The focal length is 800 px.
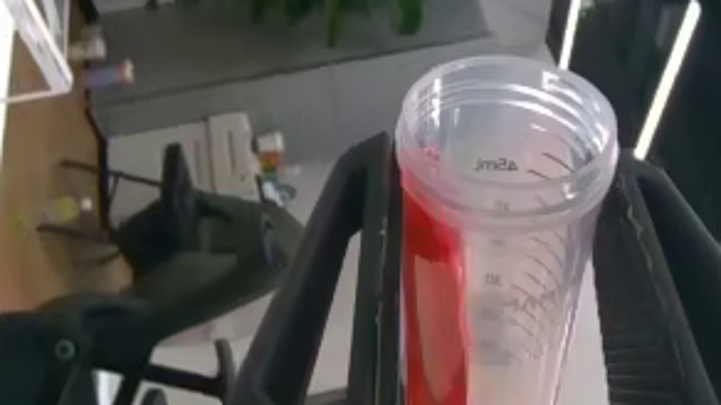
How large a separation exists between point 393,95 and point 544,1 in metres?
1.022

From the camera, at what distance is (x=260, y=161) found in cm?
341.1

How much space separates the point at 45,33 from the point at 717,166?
4.927m

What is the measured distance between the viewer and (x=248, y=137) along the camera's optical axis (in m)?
3.328

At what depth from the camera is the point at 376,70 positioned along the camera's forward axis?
340.8 centimetres

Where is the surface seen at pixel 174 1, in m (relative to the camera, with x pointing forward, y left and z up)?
(3.433, 0.765, 0.840)

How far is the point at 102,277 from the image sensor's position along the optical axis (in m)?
3.038

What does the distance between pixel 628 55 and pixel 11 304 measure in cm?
443.7

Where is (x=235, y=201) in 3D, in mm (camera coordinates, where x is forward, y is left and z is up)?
(3001, 446, 4)

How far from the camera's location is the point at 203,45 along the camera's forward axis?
3384 mm

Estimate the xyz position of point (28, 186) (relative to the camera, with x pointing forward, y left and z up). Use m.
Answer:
(2.509, 0.990, 0.048)

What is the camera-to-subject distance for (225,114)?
133.62 inches

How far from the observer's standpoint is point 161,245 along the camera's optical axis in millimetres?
2853

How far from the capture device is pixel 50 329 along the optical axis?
923mm

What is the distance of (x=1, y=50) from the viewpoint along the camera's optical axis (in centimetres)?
47.1
